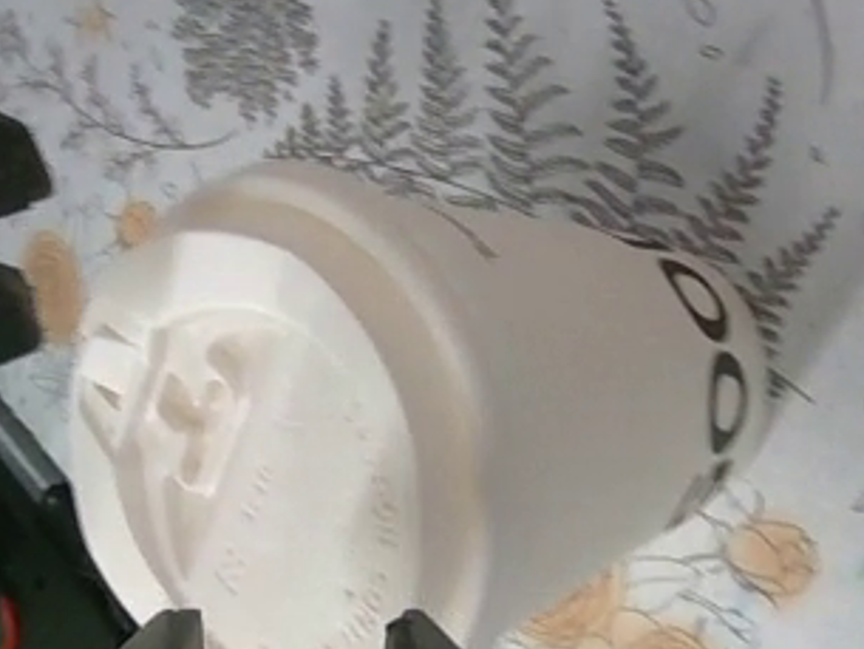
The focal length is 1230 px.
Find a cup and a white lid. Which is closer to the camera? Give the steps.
Cup: pixel (415, 398), depth ≈ 16.3 cm
White lid: pixel (239, 435), depth ≈ 18.7 cm
Comparison: 16.3 < 18.7
Closer to the camera: cup
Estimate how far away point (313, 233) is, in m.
0.171
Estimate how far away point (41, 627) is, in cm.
46.0
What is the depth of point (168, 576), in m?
0.205
